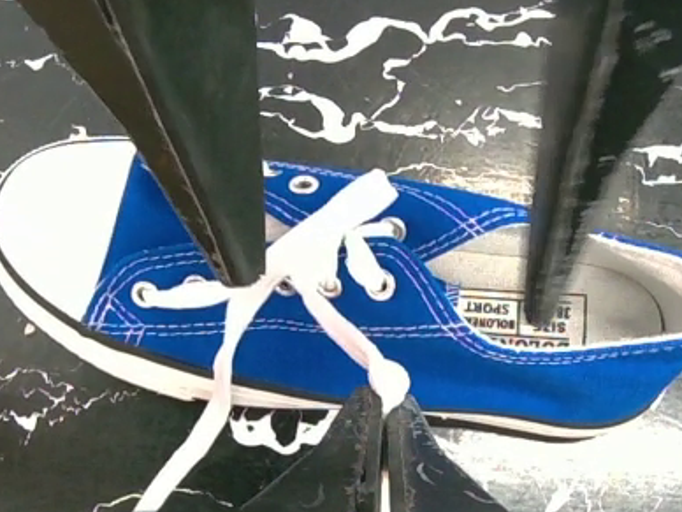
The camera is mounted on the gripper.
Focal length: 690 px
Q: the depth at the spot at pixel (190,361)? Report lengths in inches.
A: 9.4 inches.
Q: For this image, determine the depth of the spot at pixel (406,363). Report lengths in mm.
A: 214 millimeters.
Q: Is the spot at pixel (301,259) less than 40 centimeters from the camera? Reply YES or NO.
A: YES.
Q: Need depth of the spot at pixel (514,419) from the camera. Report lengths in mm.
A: 228 millimeters.
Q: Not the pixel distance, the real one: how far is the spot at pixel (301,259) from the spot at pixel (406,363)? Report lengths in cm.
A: 4.7 centimeters.
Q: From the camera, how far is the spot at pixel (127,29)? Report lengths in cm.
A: 8.8 centimeters.
